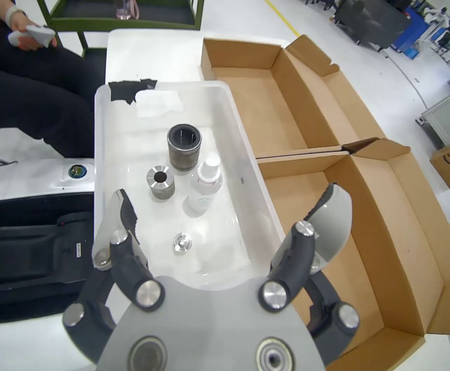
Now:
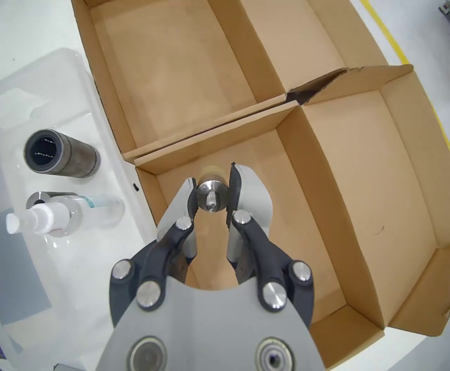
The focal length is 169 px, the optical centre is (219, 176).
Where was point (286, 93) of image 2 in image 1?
[341, 145]
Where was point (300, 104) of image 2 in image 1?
[349, 154]
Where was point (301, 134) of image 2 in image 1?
[347, 174]
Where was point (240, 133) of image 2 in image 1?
[308, 165]
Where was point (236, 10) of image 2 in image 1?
[306, 95]
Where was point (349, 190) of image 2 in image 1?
[385, 216]
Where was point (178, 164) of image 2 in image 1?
hidden
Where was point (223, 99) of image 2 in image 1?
[288, 144]
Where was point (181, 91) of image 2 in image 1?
[261, 132]
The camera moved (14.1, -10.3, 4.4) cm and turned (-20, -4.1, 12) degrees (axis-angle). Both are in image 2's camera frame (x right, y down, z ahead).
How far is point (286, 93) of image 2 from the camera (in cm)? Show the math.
Same point in image 1: (341, 145)
Lens distortion: too large to triangulate
Estimated depth ≈ 20.5 cm
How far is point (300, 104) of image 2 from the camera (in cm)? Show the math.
Same point in image 1: (349, 154)
Lens distortion: too large to triangulate
Estimated depth ≈ 20.3 cm
